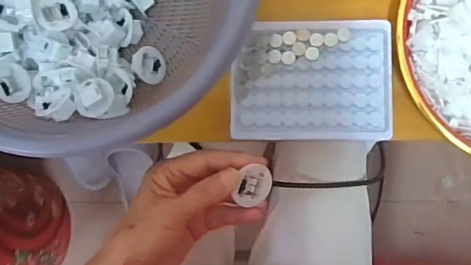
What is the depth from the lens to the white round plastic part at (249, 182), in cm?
35.3
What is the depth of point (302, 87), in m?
0.389
